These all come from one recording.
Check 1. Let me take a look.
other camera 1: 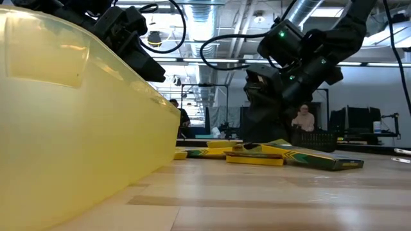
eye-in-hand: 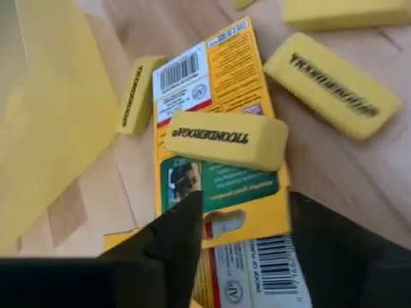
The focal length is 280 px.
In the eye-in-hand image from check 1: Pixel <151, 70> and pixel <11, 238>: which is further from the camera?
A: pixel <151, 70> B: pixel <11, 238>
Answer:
B
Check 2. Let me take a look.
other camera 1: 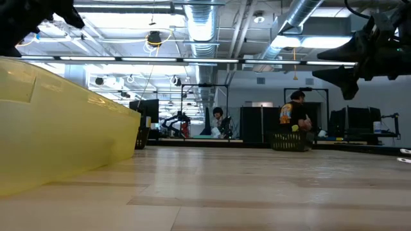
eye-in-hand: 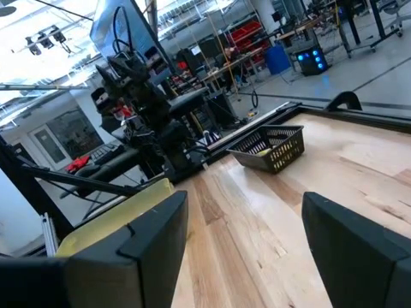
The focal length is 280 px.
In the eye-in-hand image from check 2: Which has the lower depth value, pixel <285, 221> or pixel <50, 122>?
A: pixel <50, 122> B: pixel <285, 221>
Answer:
B
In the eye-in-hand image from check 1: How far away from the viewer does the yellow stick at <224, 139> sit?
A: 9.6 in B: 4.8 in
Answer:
B
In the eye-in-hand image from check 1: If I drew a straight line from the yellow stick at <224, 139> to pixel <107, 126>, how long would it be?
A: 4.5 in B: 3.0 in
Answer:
A
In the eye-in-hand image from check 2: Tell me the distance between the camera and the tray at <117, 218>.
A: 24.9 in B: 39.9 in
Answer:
A
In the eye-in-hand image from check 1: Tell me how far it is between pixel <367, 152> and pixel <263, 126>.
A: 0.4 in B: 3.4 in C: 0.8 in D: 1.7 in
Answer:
D
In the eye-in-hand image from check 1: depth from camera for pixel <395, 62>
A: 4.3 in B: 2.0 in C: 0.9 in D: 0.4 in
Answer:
A
